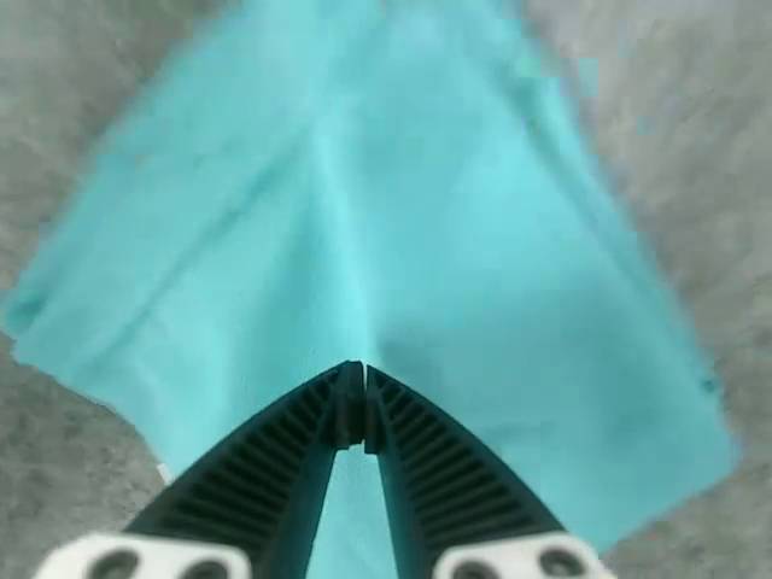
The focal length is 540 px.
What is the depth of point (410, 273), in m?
0.158
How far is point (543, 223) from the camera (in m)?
0.157
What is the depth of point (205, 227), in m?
0.153
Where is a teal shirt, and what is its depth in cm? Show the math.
Pixel: (399, 229)
Edge pixels: (78, 190), (671, 297)
Size in the image = √((671 - 78)² + (297 - 190)²) = 603 px
Actual size ≈ 17.3 cm
Depth = focal length × actual size / size in the image = 540 × 17.3 / 603 = 15.5 cm
